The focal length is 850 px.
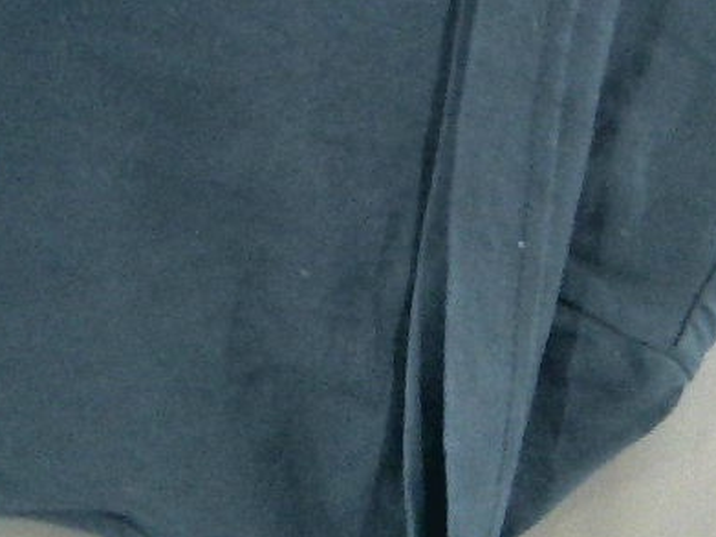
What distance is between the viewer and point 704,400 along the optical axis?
20.2 cm

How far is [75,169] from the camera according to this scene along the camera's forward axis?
0.605 feet

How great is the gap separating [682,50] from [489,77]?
0.163 ft

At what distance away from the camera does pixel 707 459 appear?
20.2cm

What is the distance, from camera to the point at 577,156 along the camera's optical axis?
19.0 cm

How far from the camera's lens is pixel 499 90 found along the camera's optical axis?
0.188 m

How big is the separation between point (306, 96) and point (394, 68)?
2.1 cm

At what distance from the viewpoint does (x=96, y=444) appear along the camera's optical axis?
18.0 cm

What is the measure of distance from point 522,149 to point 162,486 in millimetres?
107

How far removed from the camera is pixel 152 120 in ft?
0.611

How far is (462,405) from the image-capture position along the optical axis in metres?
0.185

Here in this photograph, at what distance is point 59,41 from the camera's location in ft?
0.606

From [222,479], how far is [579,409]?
3.19 inches

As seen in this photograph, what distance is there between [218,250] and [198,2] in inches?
2.22

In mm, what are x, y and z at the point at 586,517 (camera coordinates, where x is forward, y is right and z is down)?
(200, 52, 56)

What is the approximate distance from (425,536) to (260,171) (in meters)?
0.087

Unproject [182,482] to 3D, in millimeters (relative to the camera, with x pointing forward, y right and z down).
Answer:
(184, -38, 45)

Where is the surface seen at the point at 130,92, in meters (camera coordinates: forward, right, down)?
(0.186, -0.051, -0.039)
